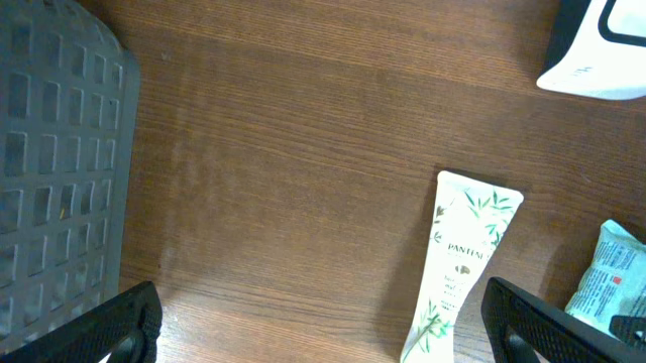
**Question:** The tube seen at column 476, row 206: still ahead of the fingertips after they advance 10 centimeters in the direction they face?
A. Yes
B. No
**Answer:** A.

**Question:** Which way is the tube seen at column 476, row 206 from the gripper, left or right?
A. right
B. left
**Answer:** A.

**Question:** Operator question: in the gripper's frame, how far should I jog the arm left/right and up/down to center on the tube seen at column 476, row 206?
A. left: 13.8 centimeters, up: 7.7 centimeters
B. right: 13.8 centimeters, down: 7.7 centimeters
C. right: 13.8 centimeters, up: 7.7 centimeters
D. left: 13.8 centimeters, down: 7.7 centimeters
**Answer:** B.

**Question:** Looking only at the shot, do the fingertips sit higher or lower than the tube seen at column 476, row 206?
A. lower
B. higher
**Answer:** A.

